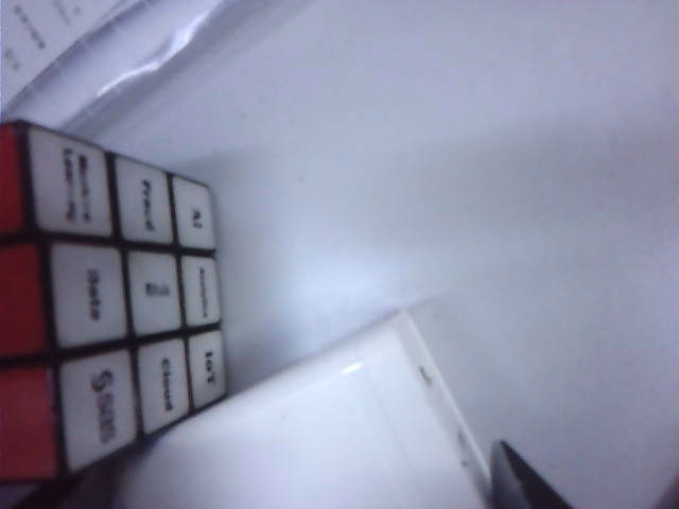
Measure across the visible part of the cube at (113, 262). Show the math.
True size ≈ 5.6 cm
Edge pixels: (113, 154), (113, 453)
Apparent size = 453 − 154 = 299 px
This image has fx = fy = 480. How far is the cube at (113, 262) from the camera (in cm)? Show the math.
Distance = focal length × true size / apparent size = 480 × 5.6 / 299 = 9.0 cm
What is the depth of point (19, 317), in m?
0.076
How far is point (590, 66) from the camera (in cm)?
11.1
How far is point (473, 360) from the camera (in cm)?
11.6
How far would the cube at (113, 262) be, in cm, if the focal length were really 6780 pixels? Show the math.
Distance = focal length × true size / apparent size = 6780 × 5.6 / 299 = 127.0 cm
